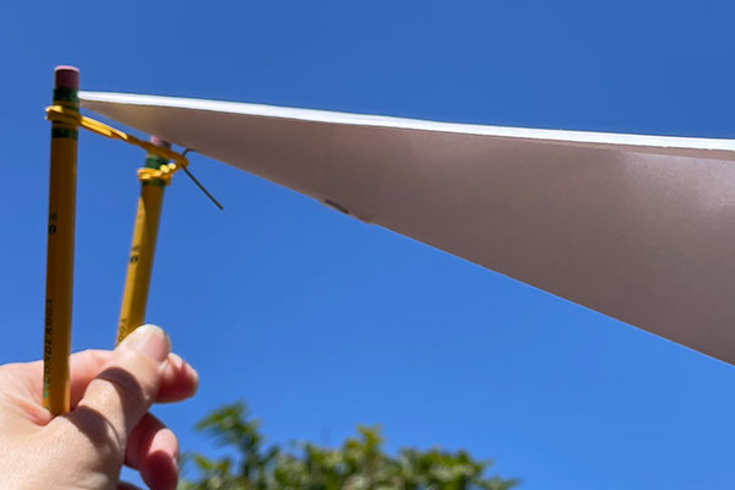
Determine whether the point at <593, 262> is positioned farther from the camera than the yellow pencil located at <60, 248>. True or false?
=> True.
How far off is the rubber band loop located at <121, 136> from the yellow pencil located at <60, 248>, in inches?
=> 1.7in or so.
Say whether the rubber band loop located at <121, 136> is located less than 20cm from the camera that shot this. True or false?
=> False.
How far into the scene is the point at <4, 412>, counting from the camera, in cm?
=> Maybe 36.7cm.
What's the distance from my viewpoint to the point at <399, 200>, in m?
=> Approximately 0.394m.
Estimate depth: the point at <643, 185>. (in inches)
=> Somewhere near 15.0in.
